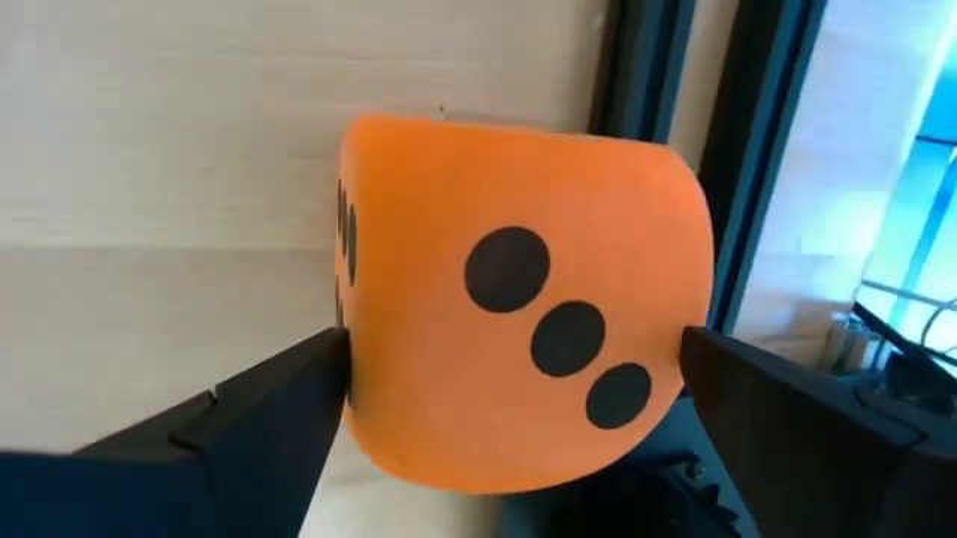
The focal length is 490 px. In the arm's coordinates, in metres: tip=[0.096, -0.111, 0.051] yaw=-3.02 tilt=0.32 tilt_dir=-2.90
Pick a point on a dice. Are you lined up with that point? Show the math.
Dice: pixel (524, 245)
Going straight down, the gripper lands at: (524, 351)
Gap right in the image ≈ -0.004 m
Gap up in the image ≈ 0.027 m
Image right, in the arm's axes = (cos(yaw), sin(yaw)) = (cos(-3.02), sin(-3.02)) = (-0.993, -0.121)
Image up, in the arm's axes = (-sin(yaw), cos(yaw)) = (0.121, -0.993)
Move = gap right × image right + gap up × image up = -0.004 × (-0.993, -0.121) + 0.027 × (0.121, -0.993) = (0.007, -0.026) m
Goal = tip + move = (0.096, -0.111) + (0.007, -0.026) = (0.103, -0.137) m
Distance to move = √(0.007² + (-0.026)²) = 0.027 m
Lined up (within 0.02 m)? 0.027 ≥ 0.02, so no
